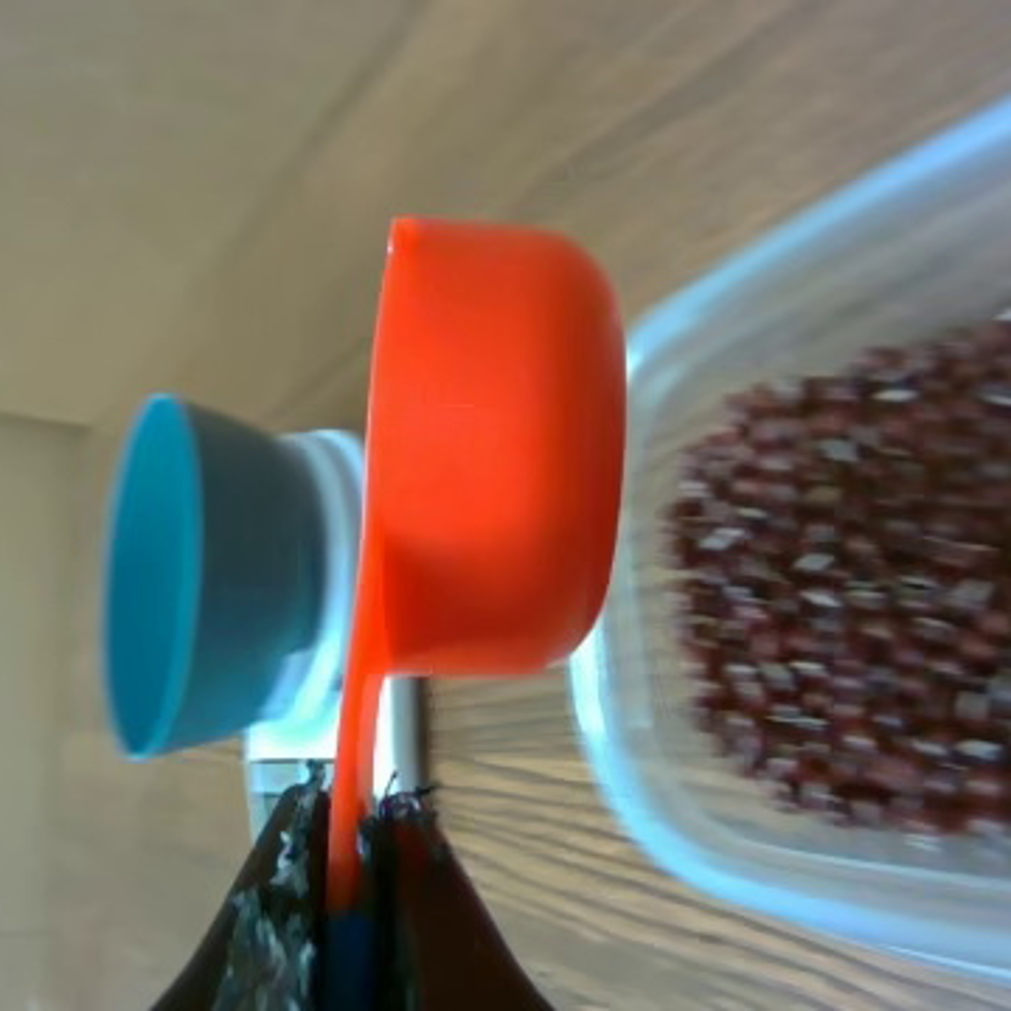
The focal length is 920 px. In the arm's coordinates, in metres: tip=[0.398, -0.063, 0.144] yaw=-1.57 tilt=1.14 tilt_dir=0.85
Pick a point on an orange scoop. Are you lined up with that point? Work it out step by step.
Orange scoop: pixel (501, 388)
Going straight down, the gripper lands at: (979, 784)
Error right in the picture ≈ 0.014 m, after correcting for the viewing angle (in raw pixels, the point is left of the landing spot)
Error up in the picture ≈ 0.046 m
Picture right, in the arm's axes = (cos(yaw), sin(yaw)) = (cos(-1.57), sin(-1.57)) = (0.001, -1.000)
Picture up, in the arm's axes = (-sin(yaw), cos(yaw)) = (1.000, 0.001)
Move = error right · picture right + error up · picture up = 0.014 · (0.001, -1.000) + 0.046 · (1.000, 0.001) = (0.046, -0.014) m
Goal = tip + move = (0.398, -0.063) + (0.046, -0.014) = (0.444, -0.077) m
Distance to move = √(0.046² + (-0.014)²) = 0.048 m
Lined up (within 0.02 m)? 0.048 ≥ 0.02, so no
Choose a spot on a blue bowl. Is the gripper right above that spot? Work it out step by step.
Blue bowl: pixel (212, 577)
Going straight down, the gripper lands at: (979, 784)
Error right in the picture ≈ -0.246 m
Error up in the picture ≈ 0.058 m
Picture right, in the arm's axes = (cos(yaw), sin(yaw)) = (cos(-1.57), sin(-1.57)) = (0.001, -1.000)
Picture up, in the arm's axes = (-sin(yaw), cos(yaw)) = (1.000, 0.001)
Move = error right · picture right + error up · picture up = -0.246 · (0.001, -1.000) + 0.058 · (1.000, 0.001) = (0.058, 0.246) m
Goal = tip + move = (0.398, -0.063) + (0.058, 0.246) = (0.456, 0.183) m
Distance to move = √(0.058² + 0.246²) = 0.253 m
Lined up (within 0.02 m)? 0.253 ≥ 0.02, so no
